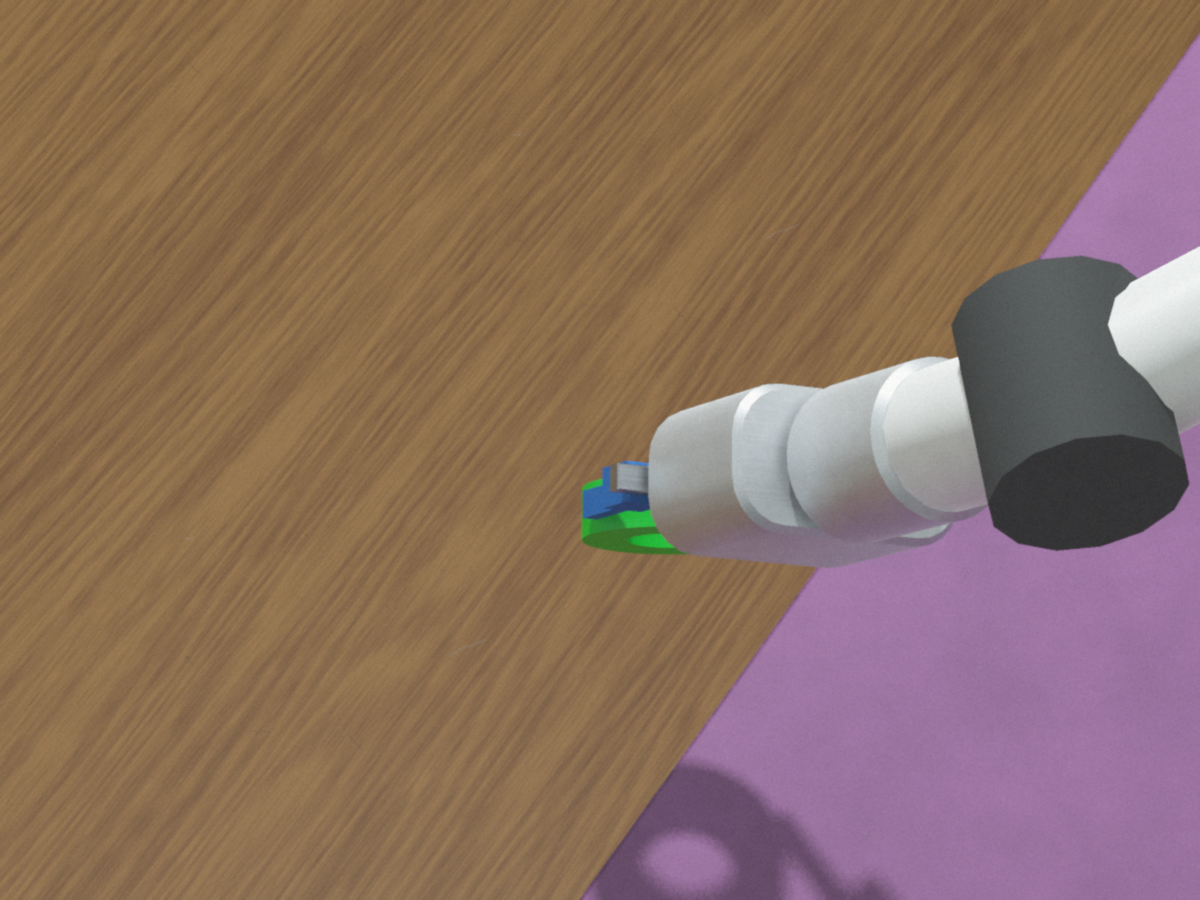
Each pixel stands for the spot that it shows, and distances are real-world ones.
The distance from the point at (1006, 285) to the point at (322, 416) is 1.4 m.
The z-distance from the camera to the point at (725, 417) is 1.6 m.
Along the camera's viewing axis, the point at (682, 704) is 2.8 m out.
Between the point at (1006, 285) and the point at (941, 349), the nearer to the camera turns out to be the point at (1006, 285).
The camera's distance to the point at (227, 300) comes out to 2.9 m.
As the crow flies, the point at (941, 349) to the point at (725, 417) is 1.3 m.
The distance of the point at (227, 300) from the point at (682, 704) is about 0.4 m.
